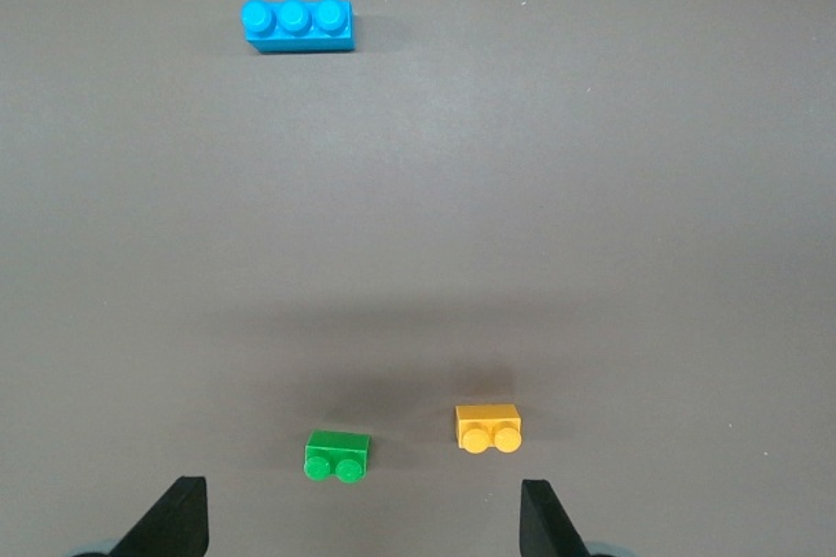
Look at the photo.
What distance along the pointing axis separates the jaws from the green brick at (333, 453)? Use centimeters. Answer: 36.1 centimeters or so.
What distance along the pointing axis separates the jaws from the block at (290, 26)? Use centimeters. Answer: 31.6 centimeters or so.
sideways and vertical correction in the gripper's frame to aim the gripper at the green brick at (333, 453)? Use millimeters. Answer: Go 58 millimeters to the left and 134 millimeters down.
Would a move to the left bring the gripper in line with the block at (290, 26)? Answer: Yes.
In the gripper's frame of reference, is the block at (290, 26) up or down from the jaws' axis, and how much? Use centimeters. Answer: The up/down move of the end effector in its own frame that lines it up with the block at (290, 26) is 26.3 centimeters up.
